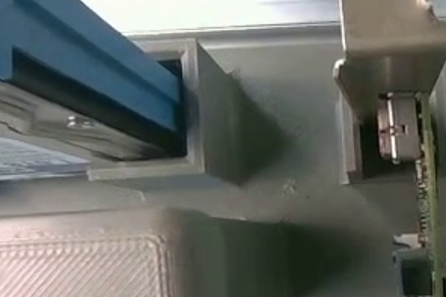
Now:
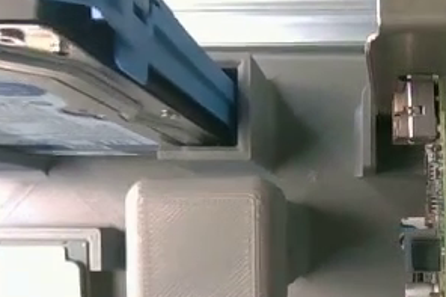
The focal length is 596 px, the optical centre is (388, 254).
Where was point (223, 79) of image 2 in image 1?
[160, 73]
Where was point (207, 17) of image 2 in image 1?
[154, 3]
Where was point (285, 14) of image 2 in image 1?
out of view
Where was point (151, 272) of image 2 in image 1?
out of view
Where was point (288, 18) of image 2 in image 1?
out of view
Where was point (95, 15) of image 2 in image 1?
out of view
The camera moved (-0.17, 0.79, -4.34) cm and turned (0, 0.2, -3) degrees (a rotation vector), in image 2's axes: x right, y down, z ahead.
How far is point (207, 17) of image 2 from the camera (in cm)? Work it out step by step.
In image 1: (154, 3)
Lens distortion: small
Corrected for the turn = (154, 3) rotated by (0, -0.2, 3) degrees = (165, -9)
Disparity in x = 165 - 207 = -42 px
Pixels from centre = 165 - 388 = -223 px
Depth = (focal length × move right - pixels from centre × move ahead) / disparity = (596 × (-0.17) - (-223) × (-4.34)) / (-42) = (-101.32 - 967.82) / (-42) = -1069.14 / (-42) = 25.5 cm
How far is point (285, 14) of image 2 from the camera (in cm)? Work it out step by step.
In image 1: out of view, so can't triangulate
Estimated depth ≈ 25.4 cm
